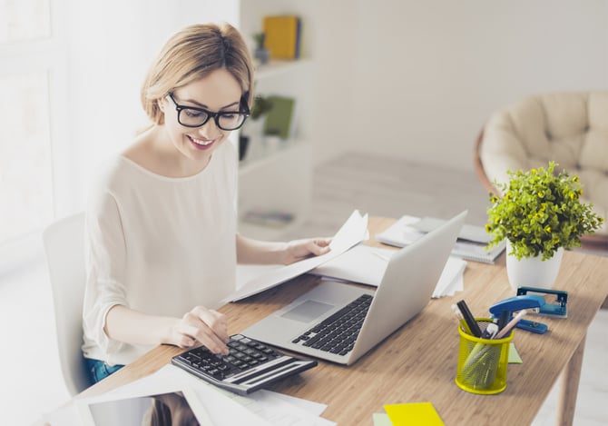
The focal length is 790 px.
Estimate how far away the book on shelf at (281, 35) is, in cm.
406.2
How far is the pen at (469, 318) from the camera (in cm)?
135.0
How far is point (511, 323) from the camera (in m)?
1.333
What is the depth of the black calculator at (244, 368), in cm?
132.4
